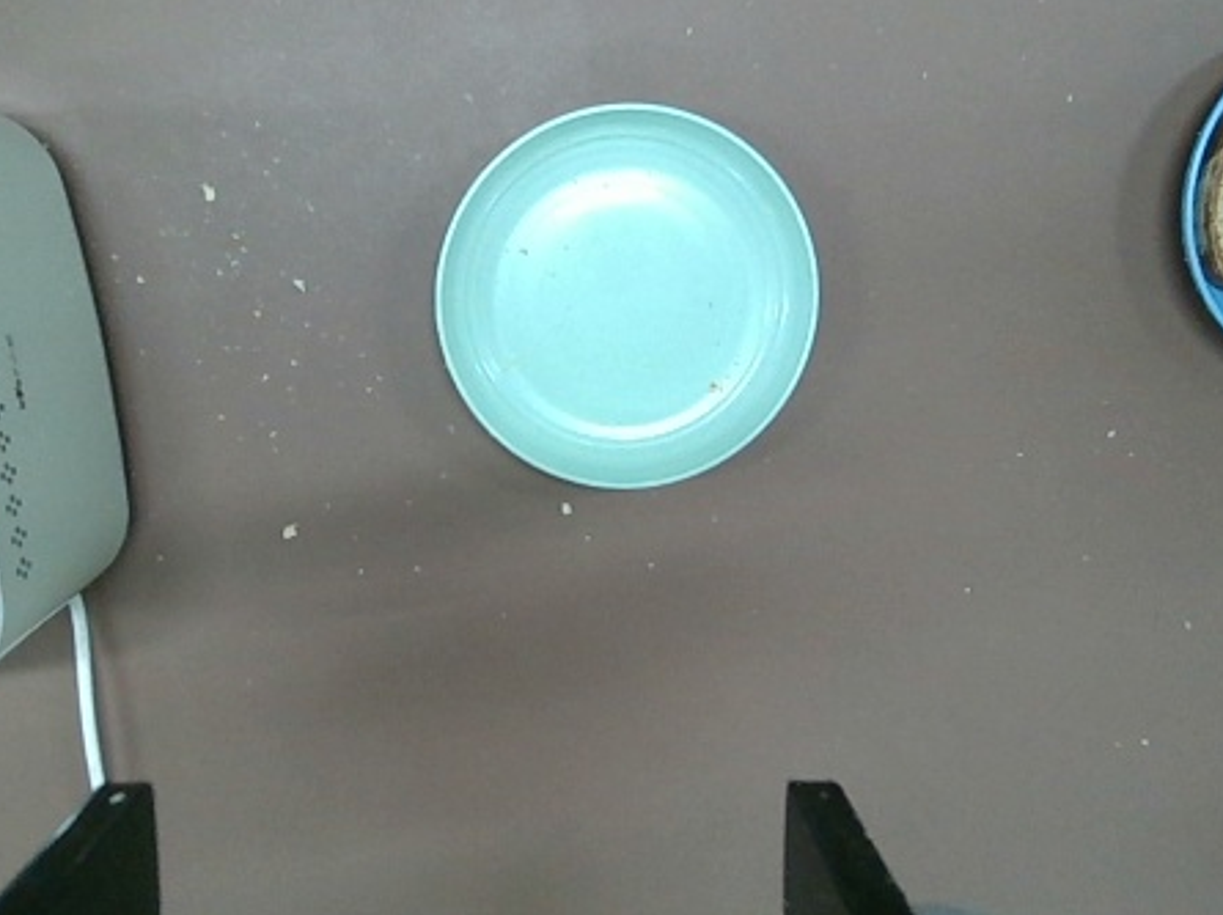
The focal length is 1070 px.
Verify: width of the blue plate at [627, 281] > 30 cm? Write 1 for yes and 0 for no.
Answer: 0
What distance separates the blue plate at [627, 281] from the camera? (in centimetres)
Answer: 56.9 cm
